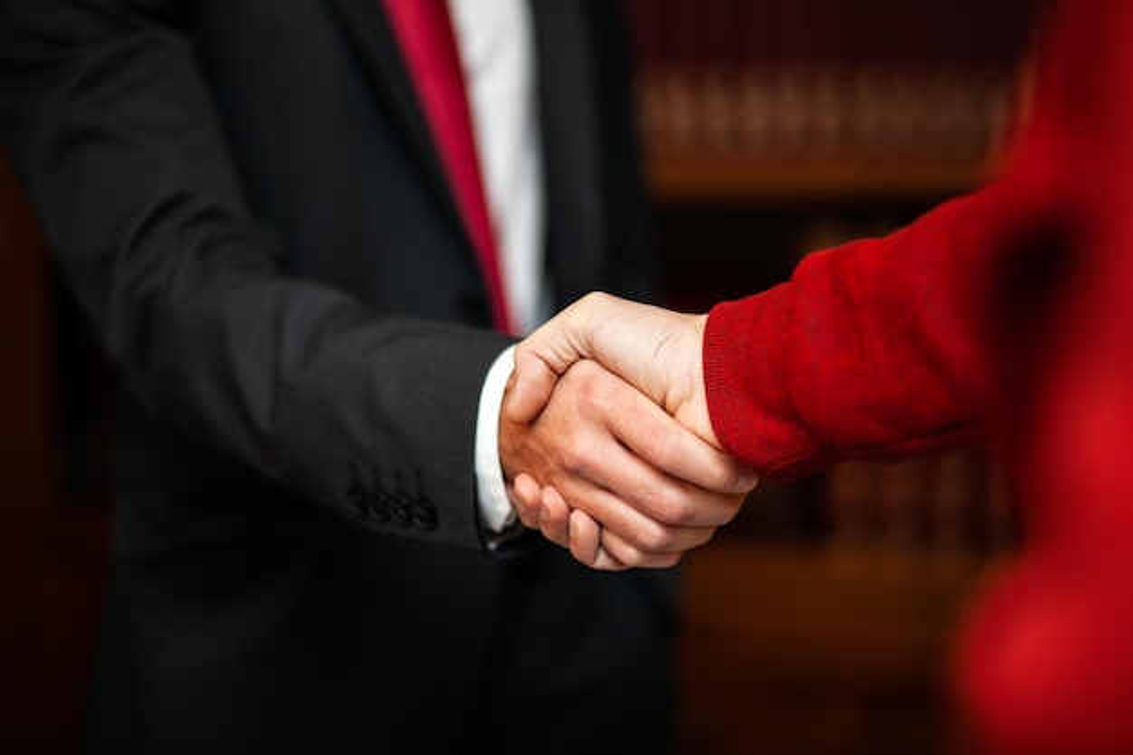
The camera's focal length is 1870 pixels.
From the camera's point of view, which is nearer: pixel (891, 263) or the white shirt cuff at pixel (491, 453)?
pixel (891, 263)

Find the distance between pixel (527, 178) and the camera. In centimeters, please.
approx. 99.5 centimeters

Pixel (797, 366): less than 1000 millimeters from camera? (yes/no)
yes

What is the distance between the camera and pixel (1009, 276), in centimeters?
approx. 44.3 centimeters

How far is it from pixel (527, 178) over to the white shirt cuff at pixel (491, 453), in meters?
approx. 0.272 meters

